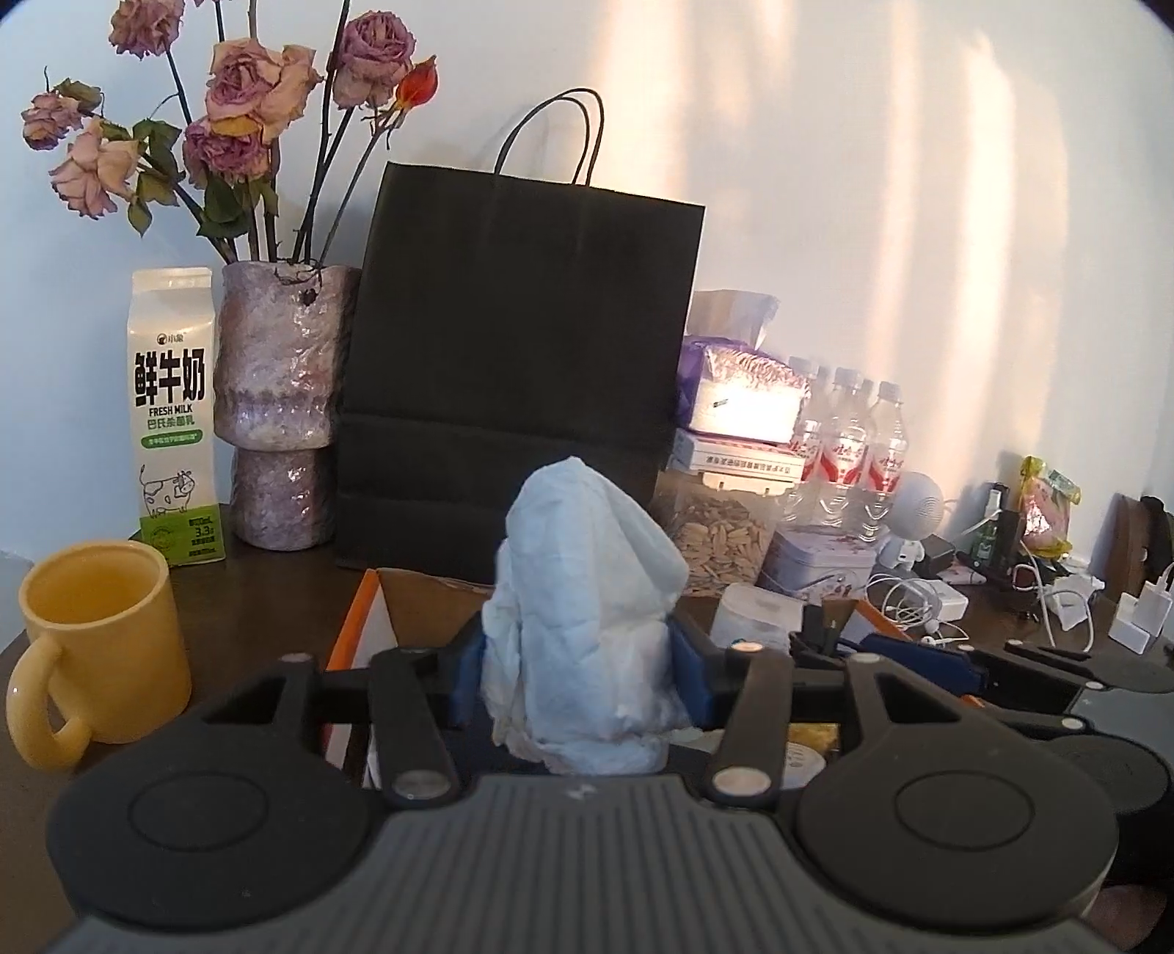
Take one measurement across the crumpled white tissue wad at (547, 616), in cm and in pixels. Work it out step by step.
Real size ≈ 4.6 cm
Endpoints: (481, 617), (669, 616)
Size in the image = √((669 − 481)² + (617 − 616)²) = 188 px
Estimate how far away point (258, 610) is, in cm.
34.3
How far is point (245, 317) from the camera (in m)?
0.35
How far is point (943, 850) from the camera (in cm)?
4.0
